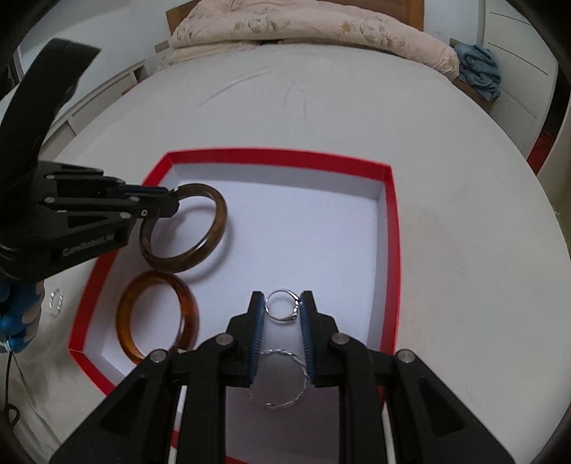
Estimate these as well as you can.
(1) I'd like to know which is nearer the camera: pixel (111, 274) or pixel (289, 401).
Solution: Pixel (289, 401) sits closer.
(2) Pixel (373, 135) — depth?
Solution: I'd say 23.5 centimeters.
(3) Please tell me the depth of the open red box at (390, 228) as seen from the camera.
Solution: Roughly 12.0 centimeters.
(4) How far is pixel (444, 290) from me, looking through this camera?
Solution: The camera is 12.4 centimeters from pixel (444, 290).
